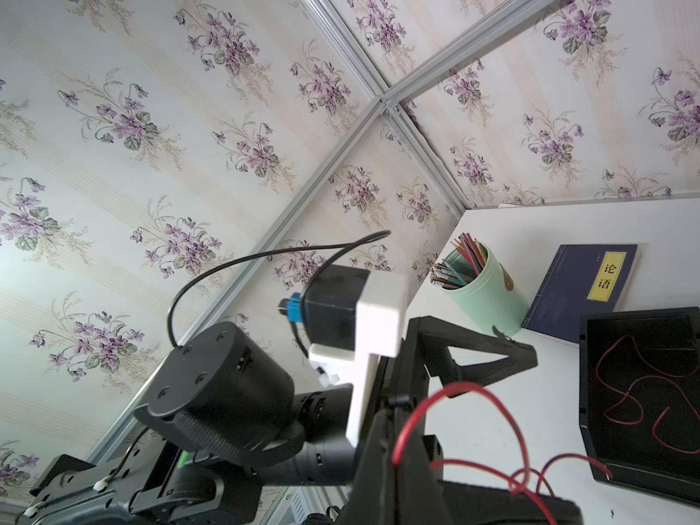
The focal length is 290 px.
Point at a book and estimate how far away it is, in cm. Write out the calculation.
Position in the image: (566, 291)
Edges: (557, 338), (603, 244)
Apparent size = √((603 - 557)² + (338 - 244)²) = 105 px
Actual size ≈ 18.4 cm
Depth = focal length × actual size / apparent size = 290 × 18.4 / 105 = 50.8 cm
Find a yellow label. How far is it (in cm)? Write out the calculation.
Position in the image: (610, 276)
Edges: (597, 300), (617, 252)
Apparent size = √((617 - 597)² + (300 - 252)²) = 52 px
Actual size ≈ 8.9 cm
Depth = focal length × actual size / apparent size = 290 × 8.9 / 52 = 49.6 cm
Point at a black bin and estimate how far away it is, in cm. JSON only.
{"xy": [642, 315], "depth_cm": 36.5}
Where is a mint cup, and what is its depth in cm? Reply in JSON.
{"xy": [488, 304], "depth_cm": 50.7}
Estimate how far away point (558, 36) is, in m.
0.466
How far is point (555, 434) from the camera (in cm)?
41.8
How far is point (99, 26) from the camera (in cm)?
49.0
